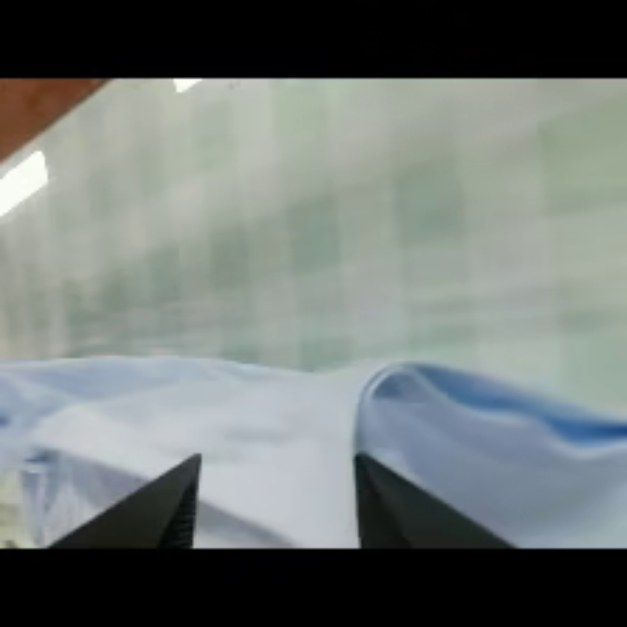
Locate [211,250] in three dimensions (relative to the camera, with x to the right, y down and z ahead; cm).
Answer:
(-4.3, -7.0, 45.5)

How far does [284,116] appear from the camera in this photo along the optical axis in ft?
1.29

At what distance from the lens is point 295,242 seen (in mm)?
398

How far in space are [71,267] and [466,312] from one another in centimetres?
40.4

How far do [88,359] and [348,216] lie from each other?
1.045ft

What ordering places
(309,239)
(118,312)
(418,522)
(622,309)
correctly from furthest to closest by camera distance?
(118,312)
(309,239)
(622,309)
(418,522)

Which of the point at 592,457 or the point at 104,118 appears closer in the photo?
the point at 592,457

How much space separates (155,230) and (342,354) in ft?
0.67

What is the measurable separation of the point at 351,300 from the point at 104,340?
281 millimetres

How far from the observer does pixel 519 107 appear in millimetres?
295

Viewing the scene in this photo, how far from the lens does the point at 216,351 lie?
1.515 feet

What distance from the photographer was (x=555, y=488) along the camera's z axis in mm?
294

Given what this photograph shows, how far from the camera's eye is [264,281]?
0.42 m

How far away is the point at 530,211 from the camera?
0.29 meters

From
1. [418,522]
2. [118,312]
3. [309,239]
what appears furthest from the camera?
[118,312]

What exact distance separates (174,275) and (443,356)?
0.767 ft

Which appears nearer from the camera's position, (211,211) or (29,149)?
(211,211)

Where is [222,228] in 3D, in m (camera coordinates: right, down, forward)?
(-0.034, -0.084, 0.444)

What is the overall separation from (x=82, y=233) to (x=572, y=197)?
1.397 feet

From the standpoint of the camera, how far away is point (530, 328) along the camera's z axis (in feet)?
0.98

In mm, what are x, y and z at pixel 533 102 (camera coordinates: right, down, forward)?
(118, -111, 290)

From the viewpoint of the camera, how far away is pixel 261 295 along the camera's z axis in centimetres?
42.3
